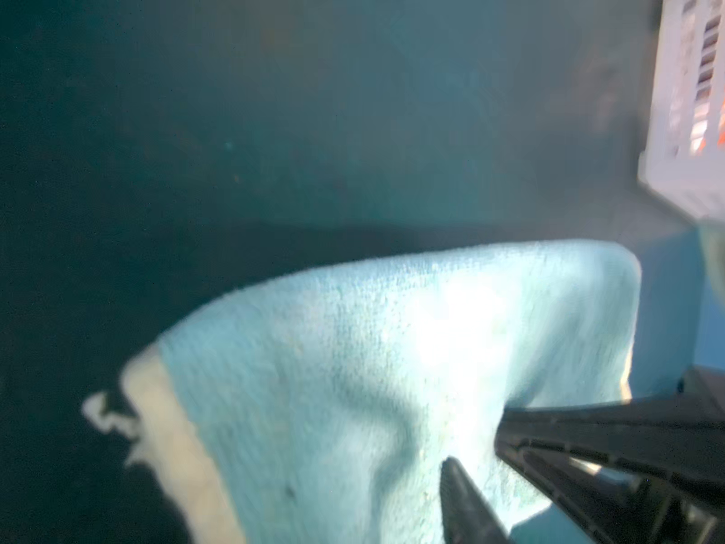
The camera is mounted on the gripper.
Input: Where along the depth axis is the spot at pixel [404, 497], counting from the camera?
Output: Approximately 9.5 cm
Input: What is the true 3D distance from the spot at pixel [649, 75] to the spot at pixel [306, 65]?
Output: Approximately 29.7 cm
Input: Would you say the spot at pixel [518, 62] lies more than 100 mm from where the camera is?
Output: Yes
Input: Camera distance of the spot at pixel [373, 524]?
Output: Approximately 8.9 cm
